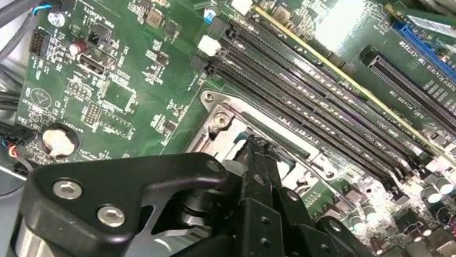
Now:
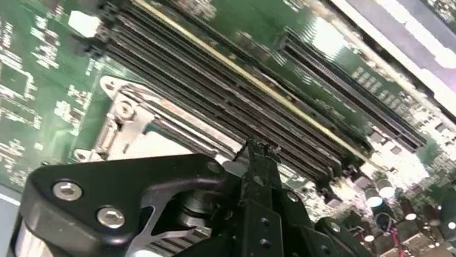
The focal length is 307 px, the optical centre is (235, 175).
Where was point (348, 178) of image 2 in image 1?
[416, 177]
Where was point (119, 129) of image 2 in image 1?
[211, 138]
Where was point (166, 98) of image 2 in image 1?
[258, 110]
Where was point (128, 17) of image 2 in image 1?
[240, 40]
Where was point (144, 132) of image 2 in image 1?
[235, 141]
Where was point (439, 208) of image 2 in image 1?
out of view
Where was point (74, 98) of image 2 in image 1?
[171, 111]
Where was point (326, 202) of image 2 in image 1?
[395, 199]
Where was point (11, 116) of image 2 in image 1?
[107, 129]
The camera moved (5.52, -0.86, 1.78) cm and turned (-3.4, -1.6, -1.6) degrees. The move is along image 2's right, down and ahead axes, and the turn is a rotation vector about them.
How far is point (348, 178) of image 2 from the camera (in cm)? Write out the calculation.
In image 1: (416, 177)
Lens distortion: small
Corrected for the turn = (416, 177) rotated by (3.4, 1.6, 1.6) degrees = (428, 164)
Parallax in x = 428 - 348 = 80 px
Pixels from centre = 428 - 235 = 193 px
Depth = (focal length * move right - pixels from centre * move ahead) / parallax = (307 * 5.52 - 193 * 1.78) / 80 = (1694.64 - 343.54) / 80 = 1351.1 / 80 = 16.9 cm
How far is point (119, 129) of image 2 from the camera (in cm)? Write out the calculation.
In image 1: (211, 138)
Lens distortion: small
Corrected for the turn = (211, 138) rotated by (3.4, 1.6, 1.6) degrees = (221, 119)
Parallax in x = 221 - 119 = 102 px
Pixels from centre = 221 - 235 = -14 px
Depth = (focal length * move right - pixels from centre * move ahead) / parallax = (307 * 5.52 - (-14) * 1.78) / 102 = (1694.64 - (-24.92)) / 102 = 1719.56 / 102 = 16.9 cm
